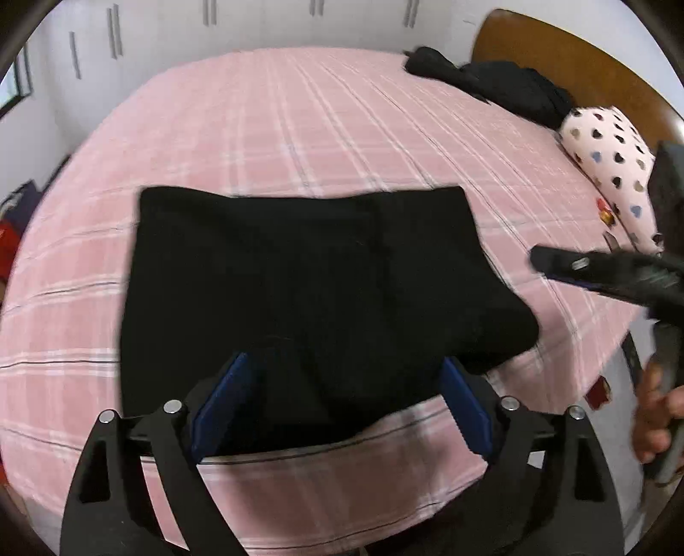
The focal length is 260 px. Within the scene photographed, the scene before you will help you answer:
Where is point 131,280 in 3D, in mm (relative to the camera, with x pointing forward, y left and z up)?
(176, 186, -3)

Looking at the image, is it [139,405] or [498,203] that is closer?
[139,405]

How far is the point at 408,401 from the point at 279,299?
0.115 m

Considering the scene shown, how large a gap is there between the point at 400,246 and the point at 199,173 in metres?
0.258

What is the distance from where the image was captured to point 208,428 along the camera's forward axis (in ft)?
0.224

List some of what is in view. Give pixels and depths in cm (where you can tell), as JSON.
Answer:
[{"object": "heart-print pillow", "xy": [611, 158]}, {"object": "wooden headboard", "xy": [577, 56]}, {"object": "pink plaid bed", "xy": [299, 128], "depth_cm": 35.3}]

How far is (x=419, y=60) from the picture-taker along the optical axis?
0.668 metres

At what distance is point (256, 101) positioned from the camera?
1.367 feet

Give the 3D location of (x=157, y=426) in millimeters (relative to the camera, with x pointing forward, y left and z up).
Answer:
(55, 56, -45)

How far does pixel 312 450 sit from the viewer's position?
139 millimetres

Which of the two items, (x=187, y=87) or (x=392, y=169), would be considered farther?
(x=187, y=87)

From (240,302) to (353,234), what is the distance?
0.354 feet

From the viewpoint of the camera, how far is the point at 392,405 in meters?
0.154

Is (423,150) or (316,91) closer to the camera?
(423,150)

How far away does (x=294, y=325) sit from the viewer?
0.570ft

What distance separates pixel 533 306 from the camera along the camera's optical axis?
0.220 meters

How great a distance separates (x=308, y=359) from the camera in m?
0.161

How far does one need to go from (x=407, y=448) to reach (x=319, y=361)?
85 mm
